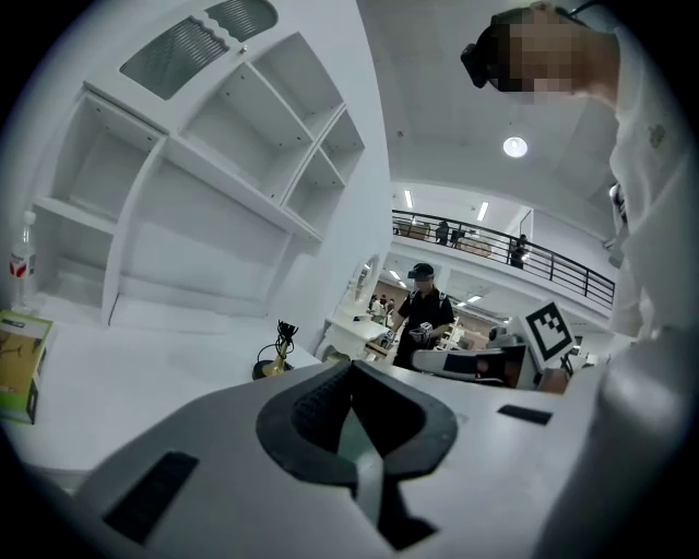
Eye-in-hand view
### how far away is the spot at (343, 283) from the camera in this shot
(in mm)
1628

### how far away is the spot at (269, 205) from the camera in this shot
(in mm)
540

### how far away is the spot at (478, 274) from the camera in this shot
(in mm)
3638

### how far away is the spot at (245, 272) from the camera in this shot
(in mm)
744

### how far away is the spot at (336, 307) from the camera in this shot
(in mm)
1660

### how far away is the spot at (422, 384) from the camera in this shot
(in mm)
65

